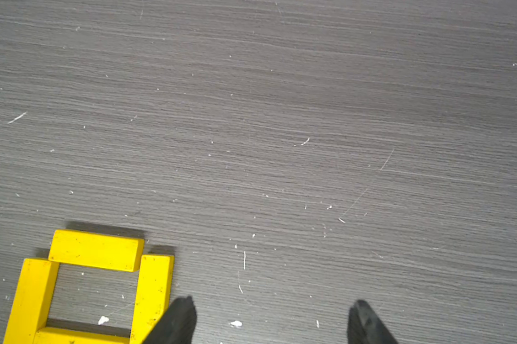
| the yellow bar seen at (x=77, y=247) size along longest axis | 0.095 m |
